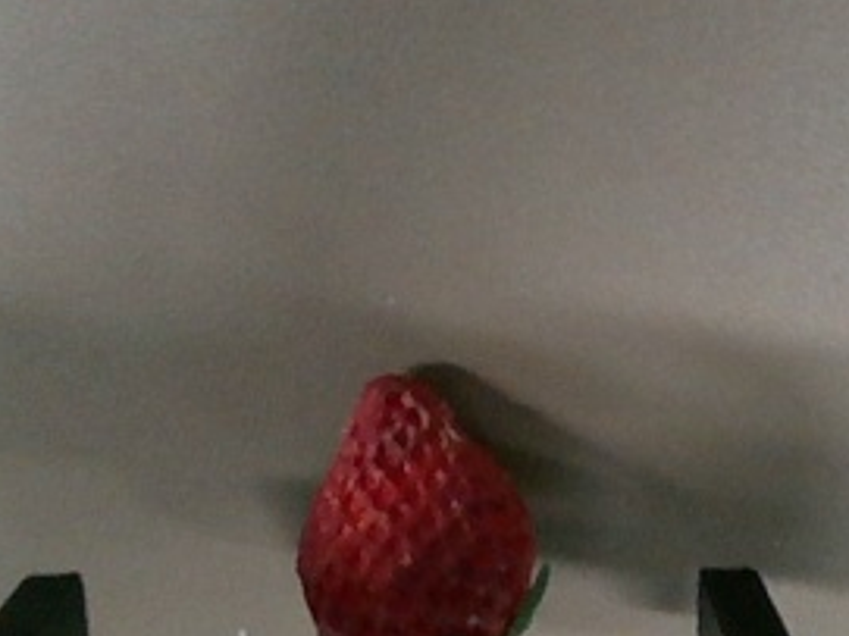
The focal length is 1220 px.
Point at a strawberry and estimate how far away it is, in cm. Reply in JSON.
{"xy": [421, 590], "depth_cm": 14.2}
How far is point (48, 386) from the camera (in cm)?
17.1
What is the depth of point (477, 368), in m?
0.156
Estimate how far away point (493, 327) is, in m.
0.153
